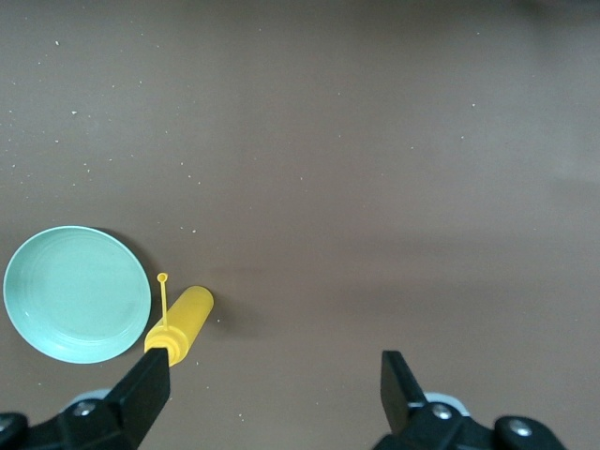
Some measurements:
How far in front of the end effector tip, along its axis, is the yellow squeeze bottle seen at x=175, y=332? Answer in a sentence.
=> For the fingertips to be even with the yellow squeeze bottle seen at x=175, y=332, the arm must advance 21.6 cm.
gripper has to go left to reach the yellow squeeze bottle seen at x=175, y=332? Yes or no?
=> Yes
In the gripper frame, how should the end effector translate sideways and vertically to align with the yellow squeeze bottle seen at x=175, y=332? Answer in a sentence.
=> The sideways and vertical offset from the gripper's axis to the yellow squeeze bottle seen at x=175, y=332 is 12.2 cm left and 7.9 cm down.
